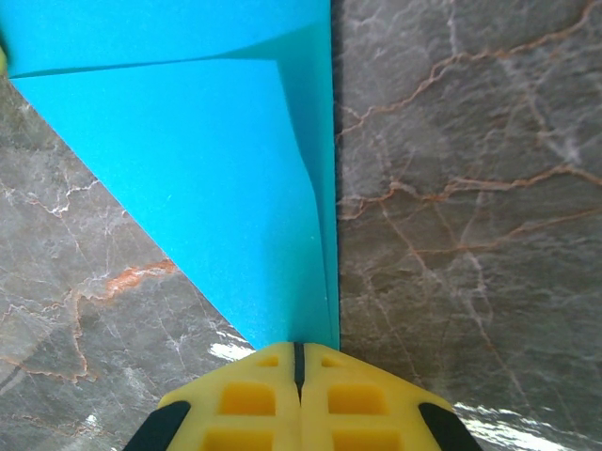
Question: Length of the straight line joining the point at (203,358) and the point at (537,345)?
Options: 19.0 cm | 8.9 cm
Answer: 8.9 cm

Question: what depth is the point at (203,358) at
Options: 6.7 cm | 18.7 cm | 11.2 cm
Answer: 11.2 cm

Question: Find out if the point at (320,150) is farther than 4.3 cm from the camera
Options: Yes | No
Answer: Yes

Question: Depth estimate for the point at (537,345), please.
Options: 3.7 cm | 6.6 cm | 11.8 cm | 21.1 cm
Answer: 6.6 cm

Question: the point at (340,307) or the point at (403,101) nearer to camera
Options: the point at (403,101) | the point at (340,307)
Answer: the point at (403,101)

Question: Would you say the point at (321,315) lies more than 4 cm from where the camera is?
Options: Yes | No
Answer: Yes

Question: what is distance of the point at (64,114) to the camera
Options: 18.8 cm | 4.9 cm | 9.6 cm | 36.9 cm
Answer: 9.6 cm

